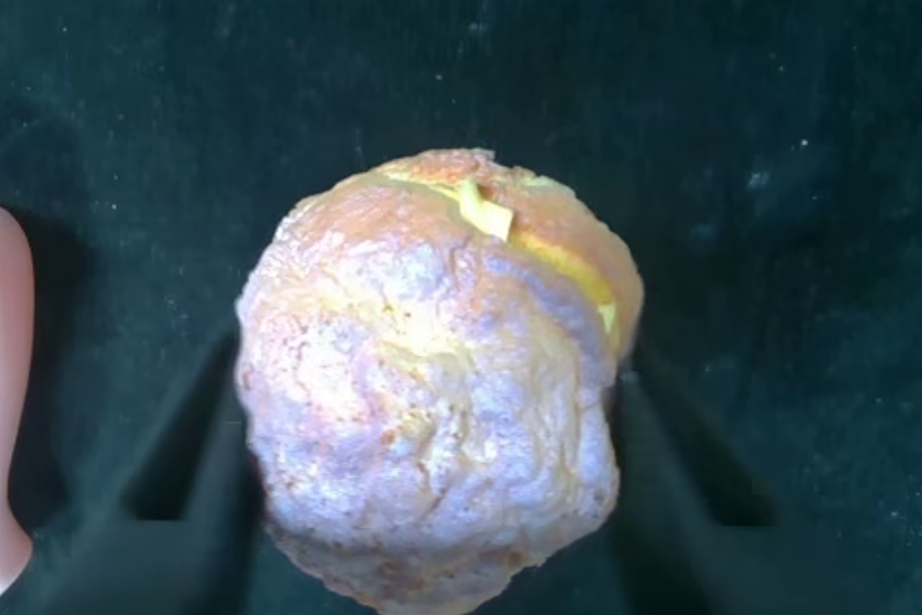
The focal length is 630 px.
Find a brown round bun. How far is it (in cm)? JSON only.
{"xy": [439, 308], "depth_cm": 9.0}
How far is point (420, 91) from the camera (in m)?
0.11
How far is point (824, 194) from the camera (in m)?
0.12
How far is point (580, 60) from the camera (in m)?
0.10
